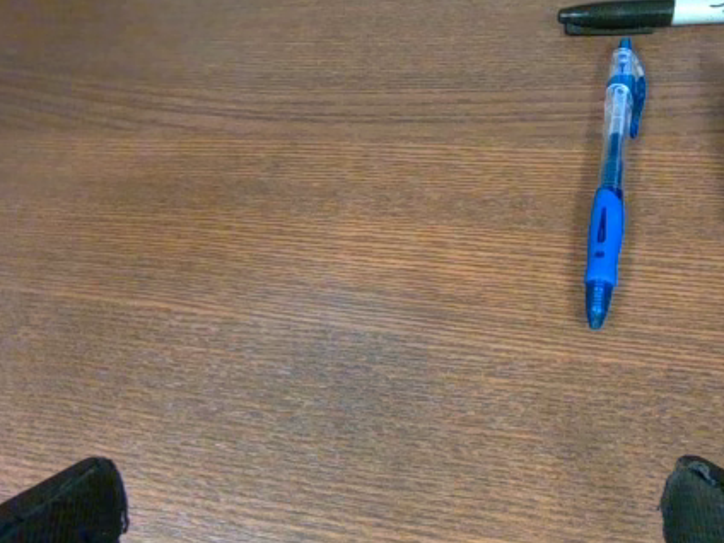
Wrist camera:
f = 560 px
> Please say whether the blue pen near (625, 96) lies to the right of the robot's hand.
Yes.
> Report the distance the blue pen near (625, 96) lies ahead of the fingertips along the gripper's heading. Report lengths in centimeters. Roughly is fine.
17 centimeters.
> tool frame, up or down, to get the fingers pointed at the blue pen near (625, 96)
Up.
